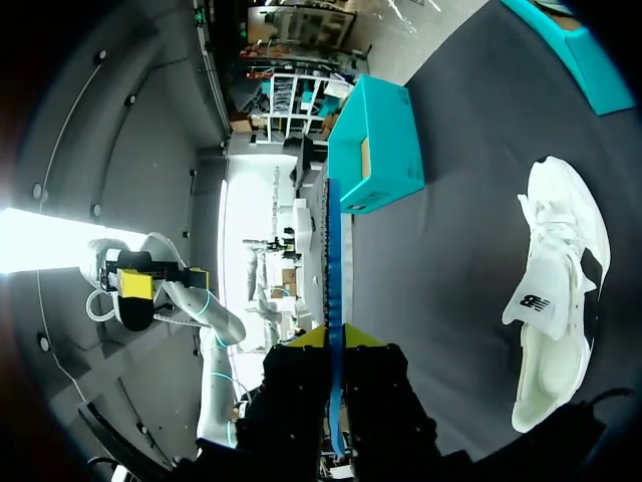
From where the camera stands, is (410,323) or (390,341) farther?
(390,341)

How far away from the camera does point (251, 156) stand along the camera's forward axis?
14.751 ft

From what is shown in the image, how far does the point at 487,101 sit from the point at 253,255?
170.4 centimetres

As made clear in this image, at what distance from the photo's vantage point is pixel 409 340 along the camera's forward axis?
475 mm

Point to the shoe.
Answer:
(557,291)

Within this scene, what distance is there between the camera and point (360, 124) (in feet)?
2.062

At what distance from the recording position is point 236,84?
2247mm

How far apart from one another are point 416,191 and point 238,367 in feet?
18.189

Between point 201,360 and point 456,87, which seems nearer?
point 456,87

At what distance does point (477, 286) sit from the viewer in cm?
29.0

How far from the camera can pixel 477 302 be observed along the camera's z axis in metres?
0.287

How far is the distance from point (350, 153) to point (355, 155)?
2.1cm

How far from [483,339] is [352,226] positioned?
701mm

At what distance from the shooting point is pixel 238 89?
231.1 centimetres

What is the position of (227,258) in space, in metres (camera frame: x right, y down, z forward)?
(-2.562, 0.269, 4.469)

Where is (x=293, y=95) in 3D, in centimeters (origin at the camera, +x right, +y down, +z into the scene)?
(-73.5, -256.2, 285.9)

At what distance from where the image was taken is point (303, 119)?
13.108 ft

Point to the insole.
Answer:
(333, 252)

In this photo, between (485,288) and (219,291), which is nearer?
(485,288)
